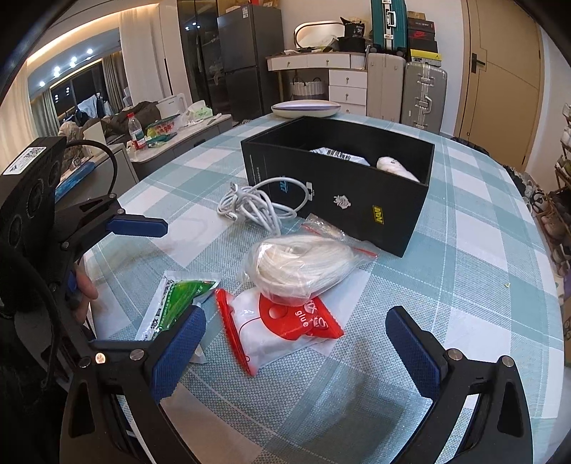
Prompt: please estimate depth for the point at 414,261
A: 103.4 cm
B: 57.3 cm
C: 31.7 cm
D: 17.6 cm
Response: D

Prompt: Does the point at 116,260 sit beyond the 10 cm mark from the camera?
A: Yes
B: No
Response: A

Prompt: Tell which is farther away: the point at 209,191 or the point at 198,251.
A: the point at 198,251
B: the point at 209,191
Response: B

